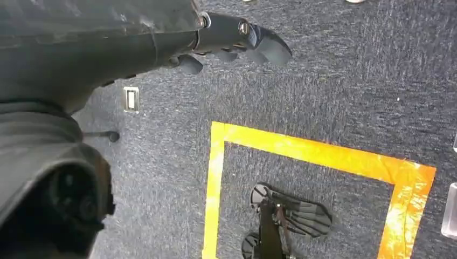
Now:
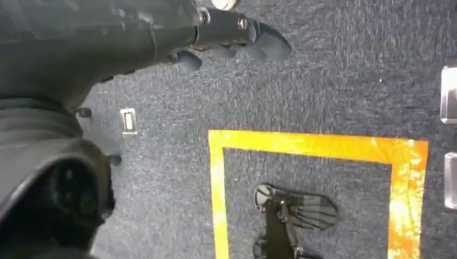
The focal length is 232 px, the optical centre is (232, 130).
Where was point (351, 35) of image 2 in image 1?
[376, 48]
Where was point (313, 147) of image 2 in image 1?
[317, 155]
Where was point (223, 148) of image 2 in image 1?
[225, 141]
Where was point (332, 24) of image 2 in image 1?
[357, 32]
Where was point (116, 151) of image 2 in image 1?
[114, 127]
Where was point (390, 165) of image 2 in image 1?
[392, 185]
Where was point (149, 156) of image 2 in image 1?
[148, 138]
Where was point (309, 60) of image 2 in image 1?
[327, 66]
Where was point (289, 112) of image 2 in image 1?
[298, 116]
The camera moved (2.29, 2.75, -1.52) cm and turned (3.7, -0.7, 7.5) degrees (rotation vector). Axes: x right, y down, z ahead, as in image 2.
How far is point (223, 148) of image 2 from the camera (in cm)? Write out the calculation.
Same point in image 1: (225, 141)
Lens distortion: small
With the camera's turn undone = (225, 141) rotated by (-3.7, 0.7, -7.5) degrees = (230, 157)
Parallax in y = 157 - 148 = 9 px, too small to triangulate
Depth ~ 73.3 cm
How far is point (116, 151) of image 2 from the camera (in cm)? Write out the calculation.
Same point in image 1: (114, 127)
Lens distortion: small
With the camera's turn undone = (114, 127) rotated by (-3.7, 0.7, -7.5) degrees = (119, 157)
Parallax in y = 157 - 151 = 6 px, too small to triangulate
Depth ~ 105.4 cm
